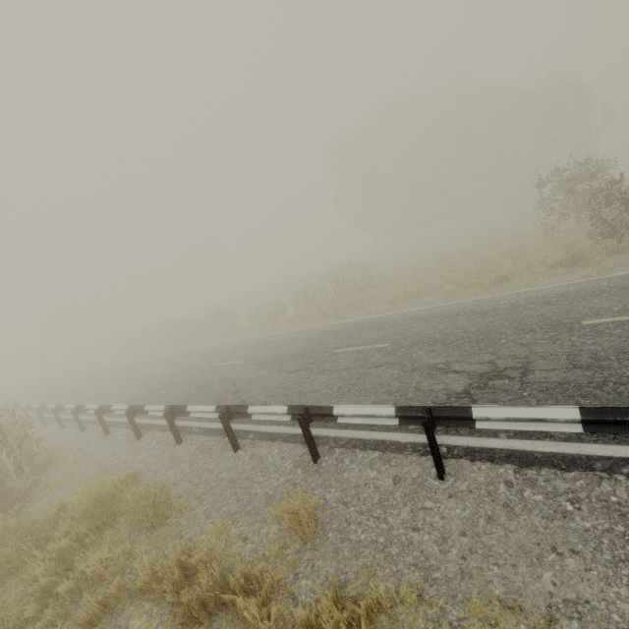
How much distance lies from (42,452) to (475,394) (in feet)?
36.9

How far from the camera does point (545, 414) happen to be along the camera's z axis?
11.2 feet

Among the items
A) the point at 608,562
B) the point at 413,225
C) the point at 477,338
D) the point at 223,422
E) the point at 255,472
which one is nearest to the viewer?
the point at 608,562

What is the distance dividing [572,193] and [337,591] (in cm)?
1862

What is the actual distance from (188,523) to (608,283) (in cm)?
1062

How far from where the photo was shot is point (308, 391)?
7504 mm

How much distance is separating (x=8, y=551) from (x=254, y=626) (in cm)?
486

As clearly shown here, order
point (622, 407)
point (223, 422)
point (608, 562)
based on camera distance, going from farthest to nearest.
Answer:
point (223, 422), point (622, 407), point (608, 562)

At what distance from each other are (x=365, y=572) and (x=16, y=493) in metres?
8.45

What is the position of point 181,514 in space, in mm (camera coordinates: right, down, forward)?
(-2159, 3242, 5098)

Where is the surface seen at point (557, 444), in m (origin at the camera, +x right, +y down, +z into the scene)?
(2.96, 1.58, 3.82)

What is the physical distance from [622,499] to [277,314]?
59.8 ft

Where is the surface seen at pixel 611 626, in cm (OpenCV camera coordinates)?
(220, 231, 232)

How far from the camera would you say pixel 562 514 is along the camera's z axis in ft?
10.4

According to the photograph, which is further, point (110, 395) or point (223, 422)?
point (110, 395)

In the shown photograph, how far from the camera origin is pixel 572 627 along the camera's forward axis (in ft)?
7.83

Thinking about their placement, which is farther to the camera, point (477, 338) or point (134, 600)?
point (477, 338)

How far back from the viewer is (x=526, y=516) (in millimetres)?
3287

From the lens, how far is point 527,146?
114 feet

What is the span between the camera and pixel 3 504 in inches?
279

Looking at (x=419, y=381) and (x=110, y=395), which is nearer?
(x=419, y=381)

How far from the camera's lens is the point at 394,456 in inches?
185

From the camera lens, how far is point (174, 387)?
11664 mm
